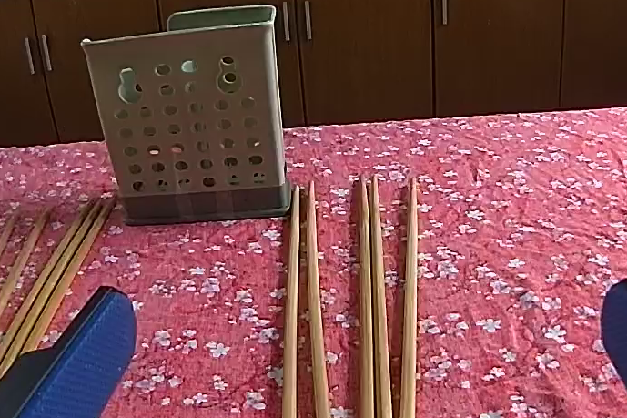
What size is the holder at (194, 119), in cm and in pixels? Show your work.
Real size ≈ 15.3 cm
Opposite edges: (177, 13), (198, 221)
Apparent size = √((198 − 177)² + (221 − 13)²) = 209 px
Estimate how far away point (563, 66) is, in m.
1.649
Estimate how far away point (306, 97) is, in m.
1.561
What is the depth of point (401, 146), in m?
0.503
